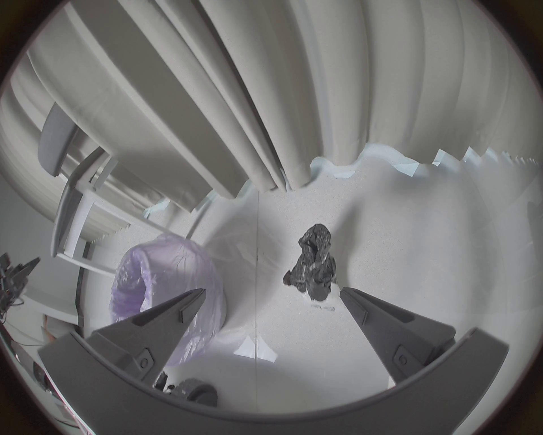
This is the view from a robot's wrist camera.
camera depth of point (x=306, y=174) = 39.2 centimetres.
point (x=369, y=121)–point (x=283, y=146) distance = 29.3 centimetres.
point (x=324, y=210) or point (x=295, y=152) farther away = Point (x=324, y=210).
point (x=283, y=146) distance from viewpoint = 29.9 centimetres.
